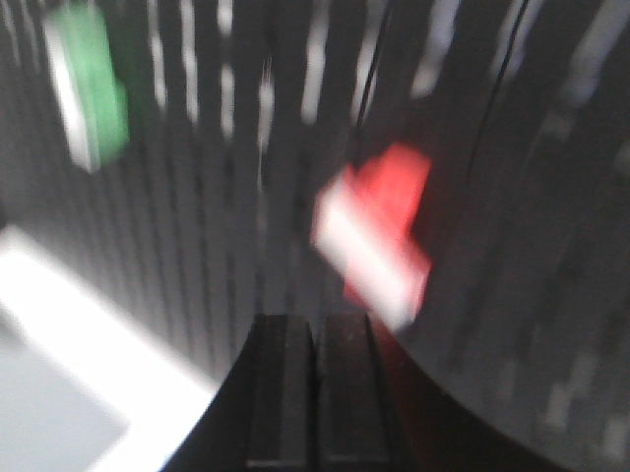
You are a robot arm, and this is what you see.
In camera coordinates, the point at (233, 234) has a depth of 20.8cm.
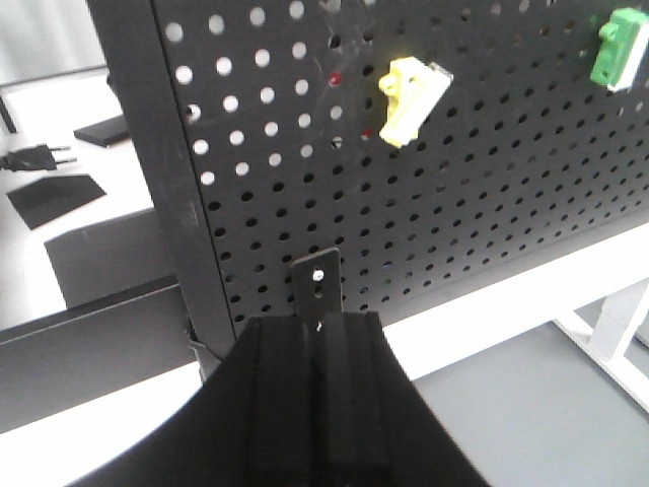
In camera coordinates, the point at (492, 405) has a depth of 122.2cm.
